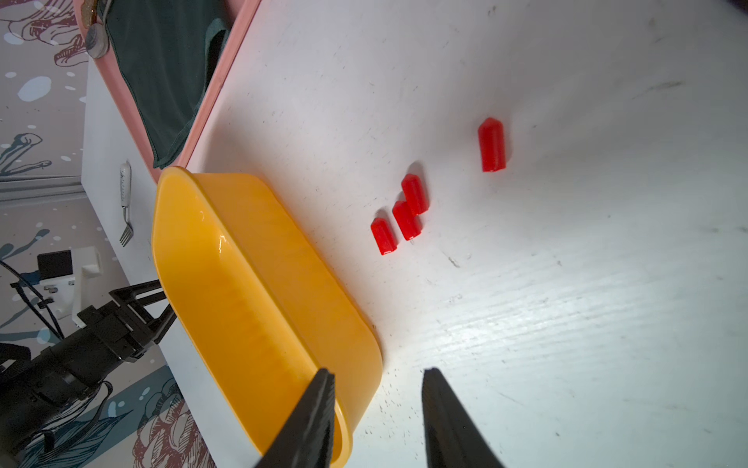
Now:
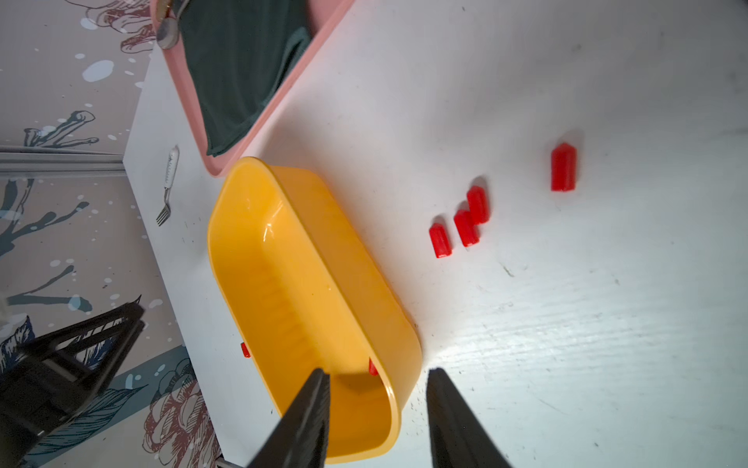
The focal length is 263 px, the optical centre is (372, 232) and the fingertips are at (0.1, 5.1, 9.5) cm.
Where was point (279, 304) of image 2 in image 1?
[239, 318]
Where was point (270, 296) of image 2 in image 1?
[230, 310]
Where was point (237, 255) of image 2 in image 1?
[187, 273]
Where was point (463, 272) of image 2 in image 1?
[411, 266]
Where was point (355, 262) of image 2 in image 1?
[300, 268]
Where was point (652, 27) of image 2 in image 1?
out of view
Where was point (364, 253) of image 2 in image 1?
[315, 256]
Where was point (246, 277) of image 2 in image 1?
[201, 295]
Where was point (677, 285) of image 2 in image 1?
[618, 261]
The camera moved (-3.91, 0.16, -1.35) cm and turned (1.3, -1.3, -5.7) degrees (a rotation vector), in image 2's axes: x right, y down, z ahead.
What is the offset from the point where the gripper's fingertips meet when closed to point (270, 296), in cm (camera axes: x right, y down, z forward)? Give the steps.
Same point in image 1: (230, 310)
Lens distortion: small
Corrected for the turn = (230, 310) rotated by (-1.3, 1.3, 5.7) degrees = (229, 301)
Parallax in x = 229 - 270 = -41 px
Pixels from centre = 229 - 372 = -143 px
Depth = (focal length * move right - pixels from centre * move ahead) / parallax = (263 * (-3.91) - (-143) * (-1.35)) / (-41) = (-1028.33 - 193.05) / (-41) = -1221.38 / (-41) = 29.8 cm
Right of the camera: about -11.6 cm
Down from the camera: about 6.8 cm
Offset = (right, down, depth) - fingertips = (-11.6, 6.8, 29.8) - (0.1, 5.1, 9.5) = (-11.7, 1.7, 20.3) cm
Would closing now pinch that exact spot? no
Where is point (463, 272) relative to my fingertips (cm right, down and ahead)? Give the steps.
Same point in image 1: (411, 266)
Lens distortion: small
Corrected for the turn = (411, 266) rotated by (-1.3, 1.3, 5.7) degrees = (413, 276)
Parallax in x = 413 - 463 = -50 px
Pixels from centre = 413 - 372 = 41 px
Depth = (focal length * move right - pixels from centre * move ahead) / parallax = (263 * (-3.91) - 41 * (-1.35)) / (-50) = (-1028.33 - (-55.35)) / (-50) = -972.98 / (-50) = 19.5 cm
Right of the camera: about 6.8 cm
Down from the camera: about 2.8 cm
Offset = (right, down, depth) - fingertips = (6.8, 2.8, 19.5) - (0.1, 5.1, 9.5) = (6.7, -2.3, 10.0) cm
Would closing now pinch that exact spot? no
